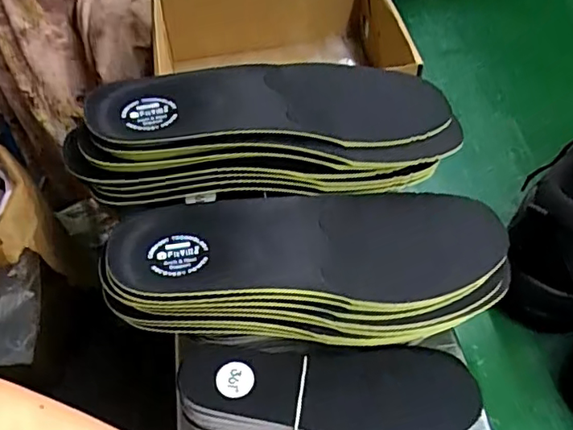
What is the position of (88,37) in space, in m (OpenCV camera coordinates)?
(-0.313, -0.281, 0.904)

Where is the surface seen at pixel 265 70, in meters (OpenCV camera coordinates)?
(-0.017, -0.120, 0.480)

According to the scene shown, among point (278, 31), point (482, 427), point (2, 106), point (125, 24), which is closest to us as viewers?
point (482, 427)

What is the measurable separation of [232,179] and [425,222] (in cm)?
15.7

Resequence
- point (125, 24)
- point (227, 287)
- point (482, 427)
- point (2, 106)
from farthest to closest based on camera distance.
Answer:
point (2, 106)
point (125, 24)
point (482, 427)
point (227, 287)

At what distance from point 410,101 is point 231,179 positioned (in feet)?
0.703

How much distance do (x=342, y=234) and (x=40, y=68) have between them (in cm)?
78.2

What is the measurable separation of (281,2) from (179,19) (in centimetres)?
12.6

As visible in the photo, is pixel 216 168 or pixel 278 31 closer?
pixel 216 168

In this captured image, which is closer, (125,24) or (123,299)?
(123,299)

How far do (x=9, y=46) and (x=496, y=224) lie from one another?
0.885 meters

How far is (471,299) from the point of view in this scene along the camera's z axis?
42.9cm

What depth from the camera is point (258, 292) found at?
39.0cm

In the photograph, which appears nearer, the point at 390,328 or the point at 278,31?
the point at 390,328

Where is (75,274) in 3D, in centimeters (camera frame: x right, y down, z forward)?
(-39.9, 11.3, 107.6)

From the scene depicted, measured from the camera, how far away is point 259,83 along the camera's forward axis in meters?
0.460

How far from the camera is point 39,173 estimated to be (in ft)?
4.098

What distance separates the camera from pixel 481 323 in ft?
1.679

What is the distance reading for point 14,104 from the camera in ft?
3.591

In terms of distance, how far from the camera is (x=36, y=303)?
3.290 ft

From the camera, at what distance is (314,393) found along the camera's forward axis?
406 mm

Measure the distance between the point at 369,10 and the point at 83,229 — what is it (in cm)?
101.8

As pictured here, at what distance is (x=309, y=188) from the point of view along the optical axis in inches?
18.95
